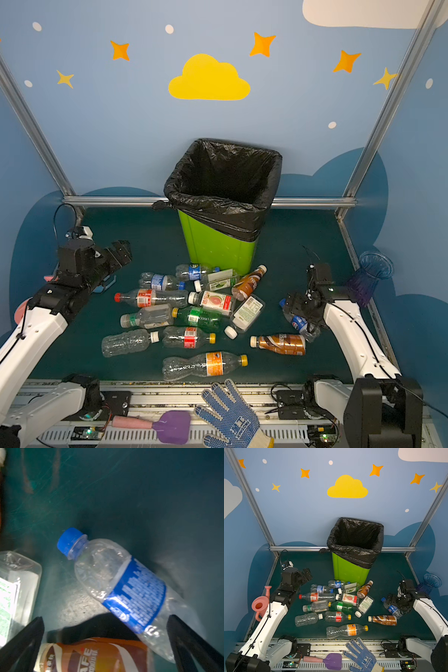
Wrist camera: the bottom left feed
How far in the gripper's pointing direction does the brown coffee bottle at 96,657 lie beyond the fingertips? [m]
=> approx. 0.021 m
